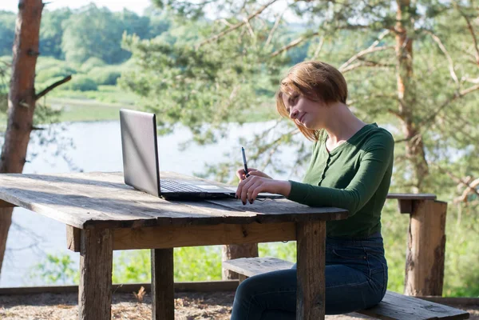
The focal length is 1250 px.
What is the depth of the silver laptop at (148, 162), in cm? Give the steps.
Endpoints: (120, 110), (213, 199)
Actual size ≈ 40.2 cm
Apparent size = √((213 - 120)² + (199 - 110)²) = 129 px
Distance = focal length × actual size / apparent size = 1250 × 40.2 / 129 = 389.5 cm
